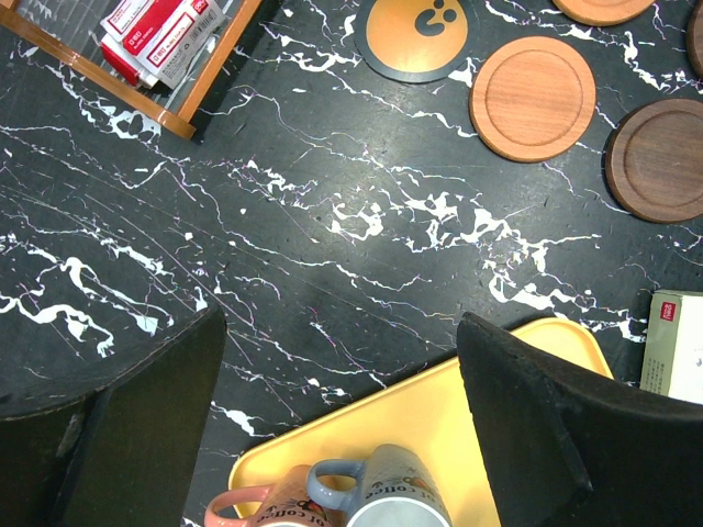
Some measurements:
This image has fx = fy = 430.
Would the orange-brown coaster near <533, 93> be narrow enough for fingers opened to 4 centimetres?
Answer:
No.
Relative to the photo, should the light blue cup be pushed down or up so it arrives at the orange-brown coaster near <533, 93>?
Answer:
Up.
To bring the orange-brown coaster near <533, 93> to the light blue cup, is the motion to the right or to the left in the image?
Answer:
Left.
